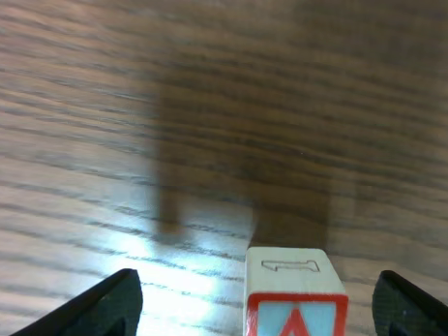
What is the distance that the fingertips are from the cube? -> Around 15 mm.
